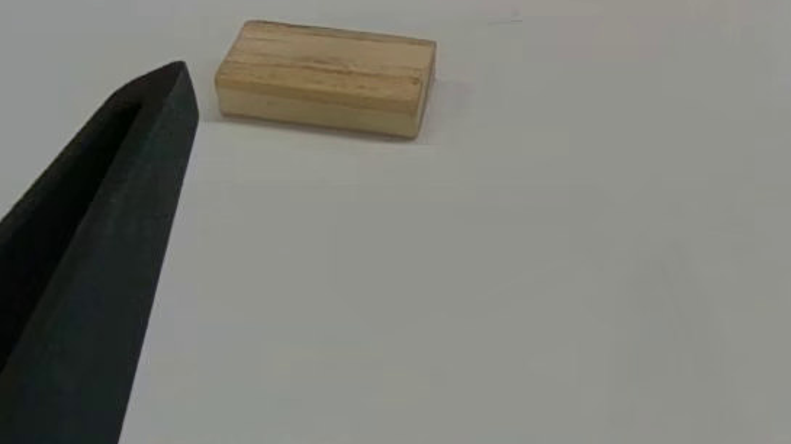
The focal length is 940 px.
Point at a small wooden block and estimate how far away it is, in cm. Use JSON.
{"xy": [305, 74], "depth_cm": 27.3}
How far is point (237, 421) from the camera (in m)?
0.205
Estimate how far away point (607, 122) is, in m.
0.284
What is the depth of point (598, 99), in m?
0.292
